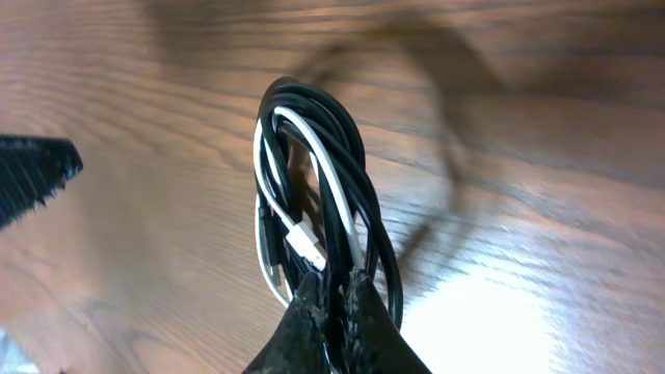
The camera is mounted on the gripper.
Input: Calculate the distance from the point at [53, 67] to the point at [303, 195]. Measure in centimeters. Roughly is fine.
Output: Approximately 33 cm.
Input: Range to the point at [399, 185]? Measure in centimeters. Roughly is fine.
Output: About 16 cm.
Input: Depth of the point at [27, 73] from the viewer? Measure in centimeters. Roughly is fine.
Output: The point at [27, 73] sits about 38 cm away.
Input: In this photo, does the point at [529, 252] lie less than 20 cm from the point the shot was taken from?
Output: Yep.
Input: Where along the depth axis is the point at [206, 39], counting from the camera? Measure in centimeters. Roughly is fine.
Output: The depth is 21 cm.
